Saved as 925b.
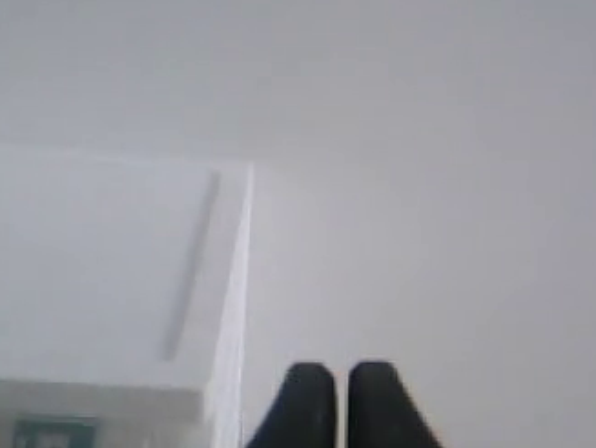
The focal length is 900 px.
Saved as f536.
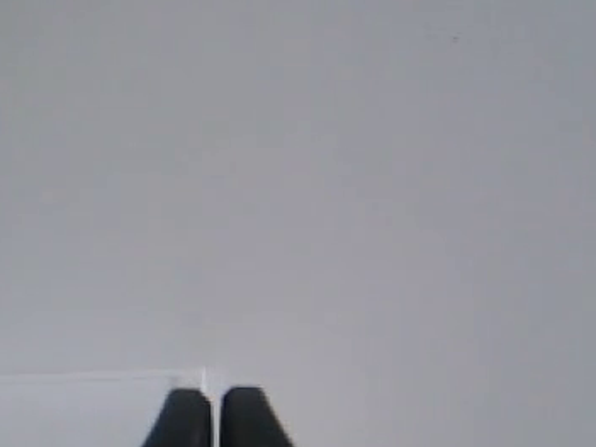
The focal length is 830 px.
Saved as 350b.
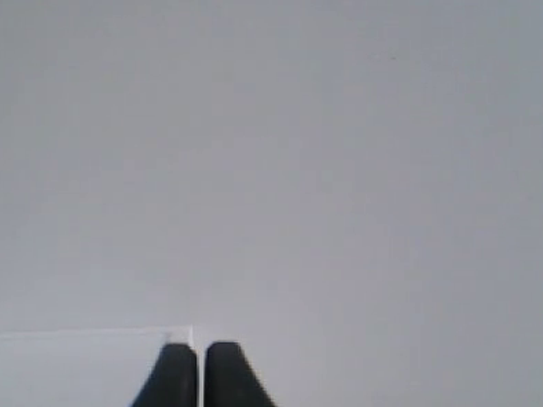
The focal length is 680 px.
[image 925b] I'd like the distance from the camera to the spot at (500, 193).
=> 572 millimeters.
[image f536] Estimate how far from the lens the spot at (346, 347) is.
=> 643 millimeters.
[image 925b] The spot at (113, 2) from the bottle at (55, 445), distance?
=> 258 millimeters.
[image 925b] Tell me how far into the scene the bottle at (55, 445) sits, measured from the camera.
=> 415 millimeters.
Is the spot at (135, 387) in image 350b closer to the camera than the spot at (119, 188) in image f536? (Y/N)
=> Y.
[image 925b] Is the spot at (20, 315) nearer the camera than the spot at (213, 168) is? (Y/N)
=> Y.
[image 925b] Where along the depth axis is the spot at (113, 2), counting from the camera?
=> 534 millimeters.
